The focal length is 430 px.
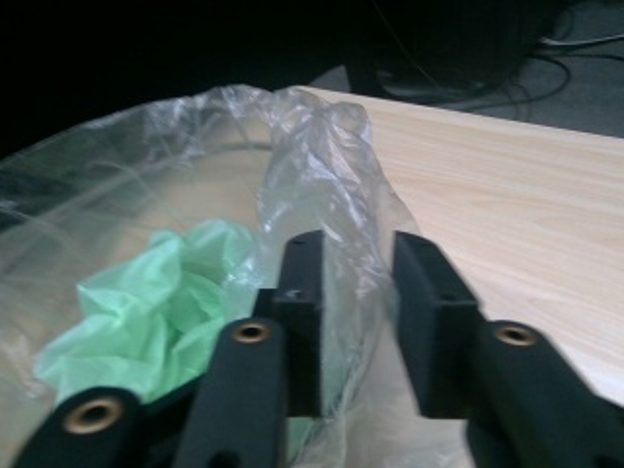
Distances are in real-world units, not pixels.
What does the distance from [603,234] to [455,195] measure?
106mm

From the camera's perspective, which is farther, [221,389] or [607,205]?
[607,205]

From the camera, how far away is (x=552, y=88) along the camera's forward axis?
1.470 m

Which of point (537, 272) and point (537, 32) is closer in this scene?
point (537, 272)

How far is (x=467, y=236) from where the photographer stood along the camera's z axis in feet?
1.040

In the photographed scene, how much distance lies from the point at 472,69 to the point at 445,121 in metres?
1.205

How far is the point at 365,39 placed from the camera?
1.358m

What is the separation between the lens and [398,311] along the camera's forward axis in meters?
0.095

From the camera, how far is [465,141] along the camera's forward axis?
15.13 inches

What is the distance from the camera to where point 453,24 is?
135.0 cm

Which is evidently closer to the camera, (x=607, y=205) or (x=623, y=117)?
(x=607, y=205)

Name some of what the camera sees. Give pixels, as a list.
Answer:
- film (332, 176)

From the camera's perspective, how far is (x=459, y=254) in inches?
12.14

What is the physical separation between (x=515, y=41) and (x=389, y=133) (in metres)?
1.282

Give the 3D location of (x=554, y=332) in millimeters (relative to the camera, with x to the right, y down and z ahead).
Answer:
(146, 59, 252)

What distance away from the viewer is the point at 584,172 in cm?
32.5

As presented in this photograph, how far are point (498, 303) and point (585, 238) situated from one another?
3.13 inches

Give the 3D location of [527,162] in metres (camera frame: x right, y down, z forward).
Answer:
(0.178, -0.059, 0.347)
